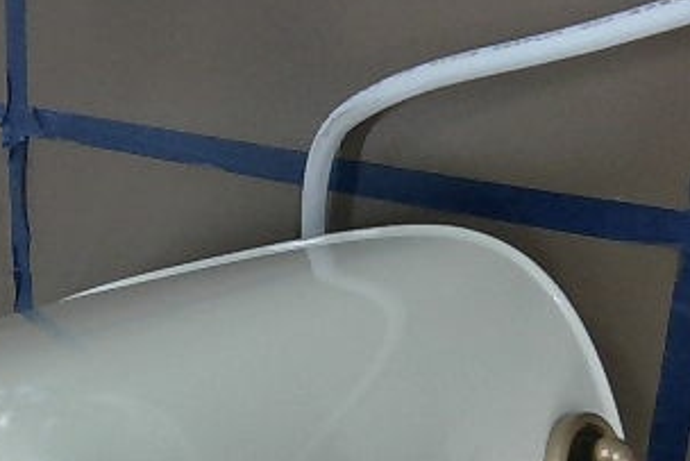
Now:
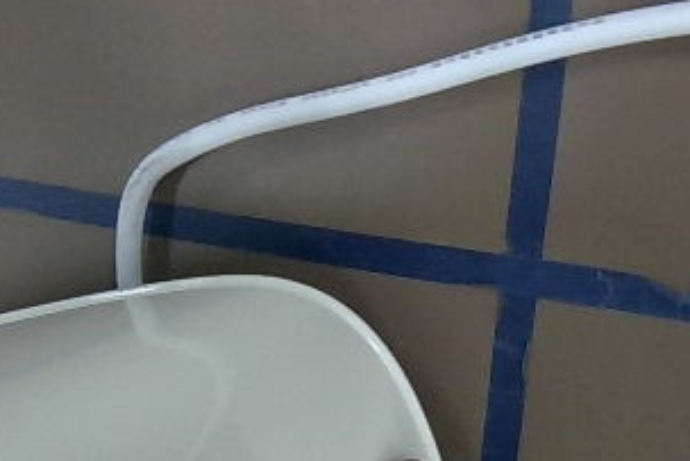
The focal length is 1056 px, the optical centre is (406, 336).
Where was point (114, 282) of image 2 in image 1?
[298, 233]
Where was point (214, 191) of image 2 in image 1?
[398, 147]
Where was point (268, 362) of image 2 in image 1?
[444, 305]
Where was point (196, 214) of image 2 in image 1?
[380, 170]
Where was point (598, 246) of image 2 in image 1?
out of view
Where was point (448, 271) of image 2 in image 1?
[630, 229]
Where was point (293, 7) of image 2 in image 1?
out of view
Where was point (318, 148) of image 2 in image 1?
[502, 103]
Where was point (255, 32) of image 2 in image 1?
out of view
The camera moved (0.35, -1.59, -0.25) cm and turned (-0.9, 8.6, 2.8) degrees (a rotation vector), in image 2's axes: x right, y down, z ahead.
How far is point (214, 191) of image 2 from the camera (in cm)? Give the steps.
Match in image 1: (398, 147)
Lens distortion: small
Without the rotation = (398, 147) rotated by (0.9, -8.6, -2.8) degrees = (228, 132)
Parallax in y = 132 - 191 = -59 px
Pixels from centre = 132 - 336 = -204 px
Depth = (focal length * move down - pixels from centre * move ahead) / parallax = (1056 * (-1.59) - (-204) * (-0.25)) / (-59) = (-1679.04 - 51) / (-59) = -1730.04 / (-59) = 29.3 cm
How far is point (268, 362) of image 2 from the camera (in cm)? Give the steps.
Match in image 1: (444, 305)
Lens distortion: small
Without the rotation = (444, 305) rotated by (0.9, -8.6, -2.8) degrees = (283, 290)
Parallax in y = 290 - 362 = -72 px
Pixels from centre = 290 - 336 = -46 px
Depth = (focal length * move down - pixels from centre * move ahead) / parallax = (1056 * (-1.59) - (-46) * (-0.25)) / (-72) = (-1679.04 - 11.5) / (-72) = -1690.54 / (-72) = 23.5 cm
